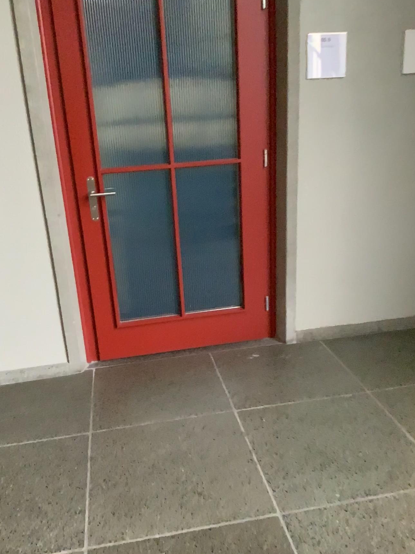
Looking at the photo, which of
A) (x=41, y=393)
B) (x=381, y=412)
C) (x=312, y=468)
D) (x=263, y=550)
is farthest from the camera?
(x=41, y=393)

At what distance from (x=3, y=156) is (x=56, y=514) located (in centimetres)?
167

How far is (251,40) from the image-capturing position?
8.72ft

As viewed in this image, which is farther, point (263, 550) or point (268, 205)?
point (268, 205)

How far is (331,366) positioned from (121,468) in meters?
1.31

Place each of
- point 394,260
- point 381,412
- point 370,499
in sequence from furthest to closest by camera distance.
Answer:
point 394,260 → point 381,412 → point 370,499

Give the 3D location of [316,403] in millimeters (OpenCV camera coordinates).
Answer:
(536, 617, 2519)

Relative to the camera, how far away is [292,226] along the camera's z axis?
2.96m

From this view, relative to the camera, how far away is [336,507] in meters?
1.86

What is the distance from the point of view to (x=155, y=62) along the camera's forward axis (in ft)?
8.75

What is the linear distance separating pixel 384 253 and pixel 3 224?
7.16ft

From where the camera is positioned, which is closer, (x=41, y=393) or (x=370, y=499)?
(x=370, y=499)

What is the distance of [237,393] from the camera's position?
8.65 ft

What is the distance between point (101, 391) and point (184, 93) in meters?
1.62

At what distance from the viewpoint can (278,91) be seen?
2691mm

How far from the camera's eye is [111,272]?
2868 millimetres

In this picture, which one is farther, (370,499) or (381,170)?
(381,170)

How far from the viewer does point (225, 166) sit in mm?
2845

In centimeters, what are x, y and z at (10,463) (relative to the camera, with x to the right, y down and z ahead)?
(-84, 80, 217)

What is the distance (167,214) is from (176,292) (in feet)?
1.51

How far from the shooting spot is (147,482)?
202cm

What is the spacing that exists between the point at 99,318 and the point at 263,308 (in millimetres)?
986

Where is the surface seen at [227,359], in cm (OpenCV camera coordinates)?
(12, 48, 299)
